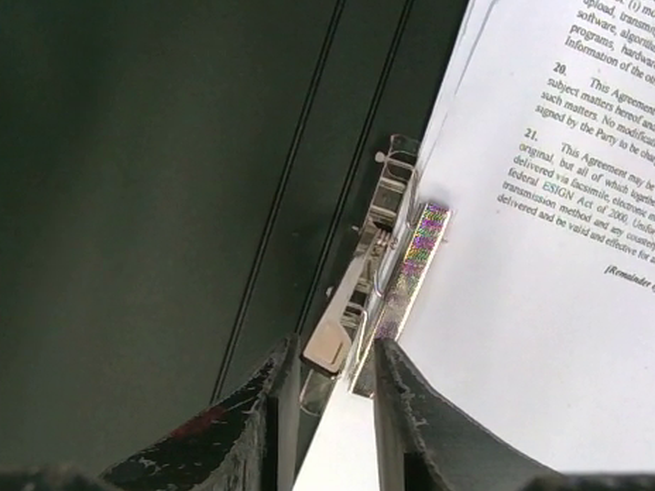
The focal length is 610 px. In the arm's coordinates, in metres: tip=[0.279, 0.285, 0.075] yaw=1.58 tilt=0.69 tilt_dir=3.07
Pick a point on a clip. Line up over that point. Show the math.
Clip: at (388, 253)
Where the gripper would land: (327, 294)
Error right in the picture ≈ 0.020 m
Error up in the picture ≈ 0.014 m
Picture right, in the arm's axes = (cos(yaw), sin(yaw)) = (cos(1.58), sin(1.58)) = (-0.009, 1.000)
Picture up, in the arm's axes = (-sin(yaw), cos(yaw)) = (-1.000, -0.009)
Move = error right × picture right + error up × picture up = 0.020 × (-0.009, 1.000) + 0.014 × (-1.000, -0.009) = (-0.014, 0.020) m
Target = tip + move = (0.279, 0.285) + (-0.014, 0.020) = (0.265, 0.305) m
Distance to move = √((-0.014)² + 0.020²) = 0.024 m
Lined up before the move (within 0.02 m)? 0.024 ≥ 0.02, so no
